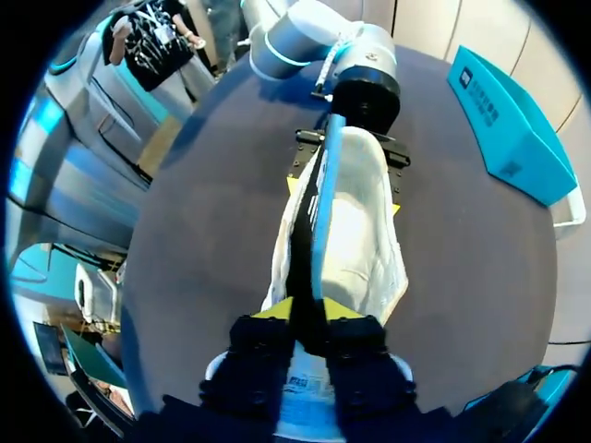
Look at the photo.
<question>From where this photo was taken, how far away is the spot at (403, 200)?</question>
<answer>23.6 centimetres.</answer>
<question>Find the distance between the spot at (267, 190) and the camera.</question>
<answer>25.6 centimetres.</answer>
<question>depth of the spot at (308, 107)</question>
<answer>30.3 centimetres.</answer>
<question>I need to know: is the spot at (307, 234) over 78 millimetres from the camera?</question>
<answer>Yes.</answer>
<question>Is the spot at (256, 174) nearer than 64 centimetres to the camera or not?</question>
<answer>Yes.</answer>
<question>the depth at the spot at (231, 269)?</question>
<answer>22.8 centimetres.</answer>
